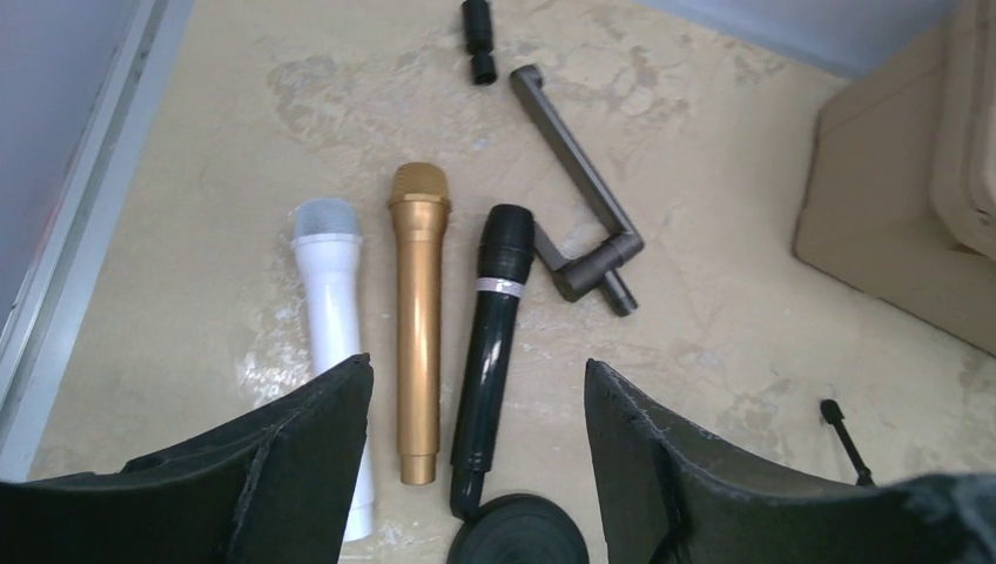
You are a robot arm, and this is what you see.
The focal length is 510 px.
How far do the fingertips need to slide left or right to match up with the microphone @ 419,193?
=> left: 5.4 centimeters
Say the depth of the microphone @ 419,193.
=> 36.7 centimeters
